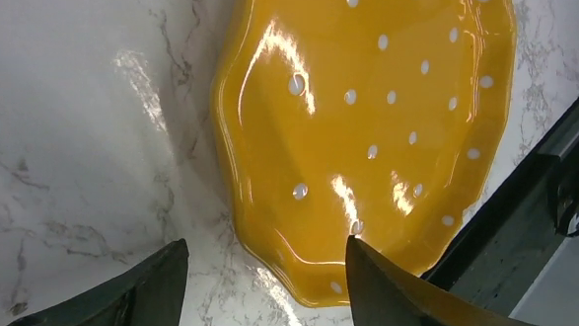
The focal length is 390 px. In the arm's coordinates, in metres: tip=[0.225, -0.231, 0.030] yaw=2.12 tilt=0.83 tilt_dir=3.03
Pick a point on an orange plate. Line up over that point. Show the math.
Orange plate: at (363, 89)
Going straight down, the gripper lands at: (256, 243)
Gap right in the image ~ 0.063 m
Gap up in the image ~ 0.060 m
Image right, in the arm's axes = (cos(yaw), sin(yaw)) = (cos(2.12), sin(2.12)) = (-0.522, 0.853)
Image up, in the arm's axes = (-sin(yaw), cos(yaw)) = (-0.853, -0.522)
Move = gap right * image right + gap up * image up = 0.063 * (-0.522, 0.853) + 0.060 * (-0.853, -0.522) = (-0.084, 0.022) m
Goal = tip + move = (0.225, -0.231) + (-0.084, 0.022) = (0.141, -0.209) m
Distance to move = sqrt((-0.084)**2 + 0.022**2) = 0.087 m
Lined up already (within 0.02 m)? 0.087 >= 0.02, so no
